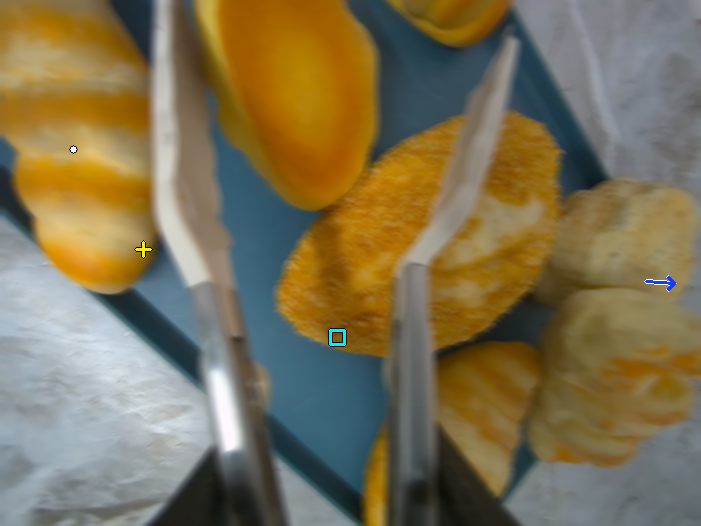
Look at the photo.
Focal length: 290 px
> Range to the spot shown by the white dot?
~104 millimeters.
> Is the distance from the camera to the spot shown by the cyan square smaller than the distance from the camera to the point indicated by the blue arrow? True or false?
True.
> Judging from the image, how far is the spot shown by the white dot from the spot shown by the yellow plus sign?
~42 millimeters.
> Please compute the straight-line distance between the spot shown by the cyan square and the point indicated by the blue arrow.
~200 millimeters.
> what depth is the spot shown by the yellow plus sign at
~124 millimeters.
